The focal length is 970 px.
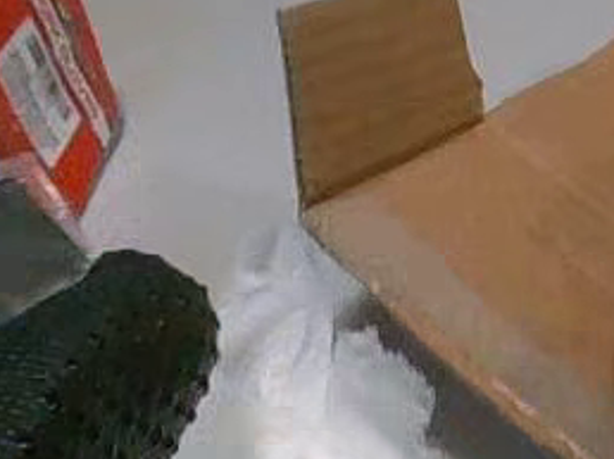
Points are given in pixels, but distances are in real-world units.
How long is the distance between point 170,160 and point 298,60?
0.349ft

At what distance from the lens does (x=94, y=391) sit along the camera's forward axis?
0.078 meters

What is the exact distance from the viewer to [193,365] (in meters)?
0.100

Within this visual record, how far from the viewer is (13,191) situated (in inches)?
6.55

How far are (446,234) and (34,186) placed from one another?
0.070m

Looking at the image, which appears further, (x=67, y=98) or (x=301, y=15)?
(x=67, y=98)

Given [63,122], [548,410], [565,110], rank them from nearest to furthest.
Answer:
[548,410], [565,110], [63,122]

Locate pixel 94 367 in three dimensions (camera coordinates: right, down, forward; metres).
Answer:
(-0.016, 0.011, 0.078)

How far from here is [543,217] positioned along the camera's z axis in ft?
0.533

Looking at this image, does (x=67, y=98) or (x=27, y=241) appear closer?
(x=27, y=241)

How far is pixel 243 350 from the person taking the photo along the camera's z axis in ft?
0.437

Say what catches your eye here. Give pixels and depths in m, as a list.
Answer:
- cardboard (610, 241): 0.160 m

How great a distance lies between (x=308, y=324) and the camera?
0.137 metres

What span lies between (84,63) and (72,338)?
18.1 cm

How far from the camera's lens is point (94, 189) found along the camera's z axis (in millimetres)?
241

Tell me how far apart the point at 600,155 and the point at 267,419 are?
0.089m

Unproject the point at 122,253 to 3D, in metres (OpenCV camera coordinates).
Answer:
(-0.018, 0.002, 0.098)

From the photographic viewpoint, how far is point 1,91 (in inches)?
8.16
